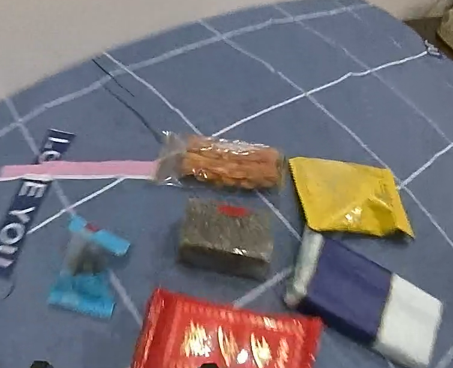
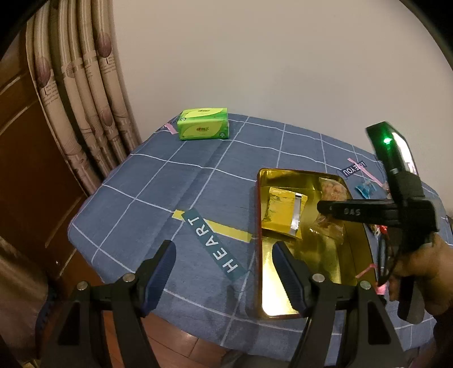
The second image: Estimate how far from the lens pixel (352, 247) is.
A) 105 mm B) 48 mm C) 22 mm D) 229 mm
D)

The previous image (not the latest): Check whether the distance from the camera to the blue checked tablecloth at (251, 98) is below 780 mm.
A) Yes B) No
A)

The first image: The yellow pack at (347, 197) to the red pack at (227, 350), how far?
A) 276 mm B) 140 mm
B)

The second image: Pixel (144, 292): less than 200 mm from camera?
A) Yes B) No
A)

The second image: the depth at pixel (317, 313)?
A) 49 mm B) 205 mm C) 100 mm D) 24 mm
A)

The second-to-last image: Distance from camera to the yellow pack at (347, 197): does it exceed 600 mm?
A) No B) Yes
A)

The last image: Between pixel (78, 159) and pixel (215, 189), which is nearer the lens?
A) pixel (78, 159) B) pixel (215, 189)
B)

